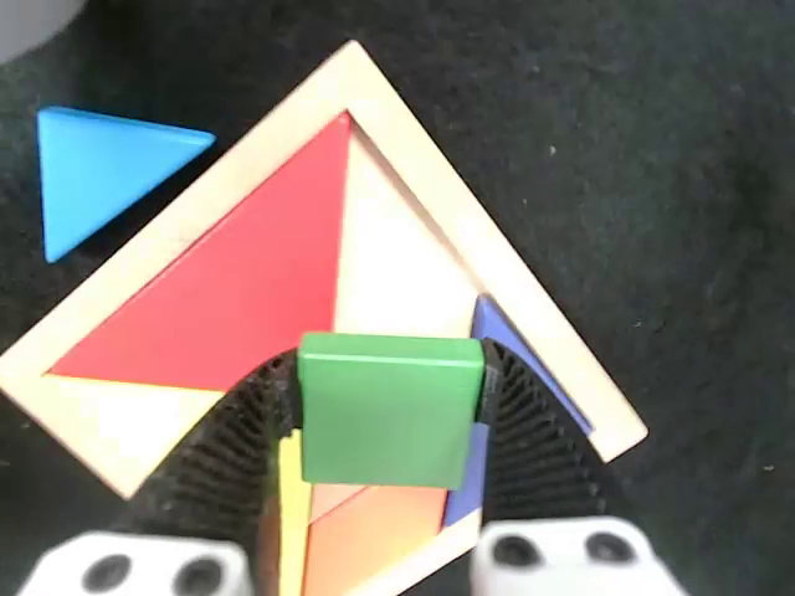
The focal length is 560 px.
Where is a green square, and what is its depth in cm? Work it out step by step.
Pixel: (389, 407)
Edges: (302, 407), (476, 414)
Apparent size = √((476 - 302)² + (414 - 407)²) = 174 px
Physical size ≈ 3.8 cm
Depth = focal length × physical size / apparent size = 560 × 3.8 / 174 = 12.2 cm
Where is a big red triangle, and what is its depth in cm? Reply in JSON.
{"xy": [236, 291], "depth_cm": 13.7}
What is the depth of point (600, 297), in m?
0.145
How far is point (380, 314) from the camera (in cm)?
14.2
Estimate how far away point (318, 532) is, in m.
0.159
